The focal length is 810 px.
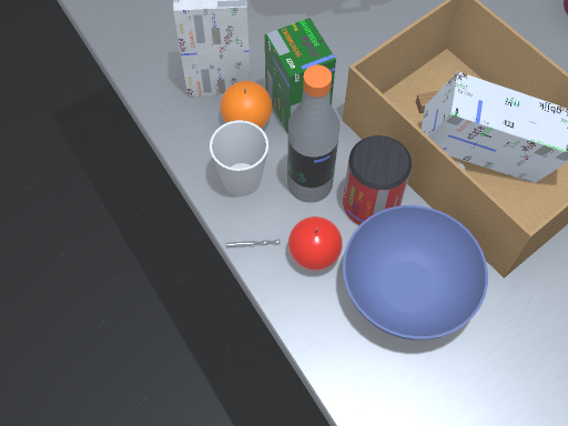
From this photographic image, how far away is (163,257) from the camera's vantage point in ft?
5.758

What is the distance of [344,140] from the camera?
1090 millimetres

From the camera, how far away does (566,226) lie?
3.390 feet

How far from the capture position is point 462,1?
1068 mm

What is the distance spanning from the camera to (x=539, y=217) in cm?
103.5

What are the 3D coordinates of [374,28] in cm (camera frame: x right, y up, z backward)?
(13.2, 27.0, -117.7)

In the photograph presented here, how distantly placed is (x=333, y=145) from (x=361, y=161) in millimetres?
38

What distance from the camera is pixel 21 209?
1.807 m

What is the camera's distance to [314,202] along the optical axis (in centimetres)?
104.6

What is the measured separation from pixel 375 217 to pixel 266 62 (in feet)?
0.827

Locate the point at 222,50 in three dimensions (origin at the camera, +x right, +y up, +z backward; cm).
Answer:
(-7.9, 20.9, -103.3)

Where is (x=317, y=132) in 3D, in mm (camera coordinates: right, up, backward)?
(38, 91, -909)

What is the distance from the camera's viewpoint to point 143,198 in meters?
1.822

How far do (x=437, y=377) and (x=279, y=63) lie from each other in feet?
1.384

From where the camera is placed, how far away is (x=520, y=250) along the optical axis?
0.928 metres

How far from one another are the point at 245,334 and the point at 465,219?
790 millimetres

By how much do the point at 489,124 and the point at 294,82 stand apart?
0.239m
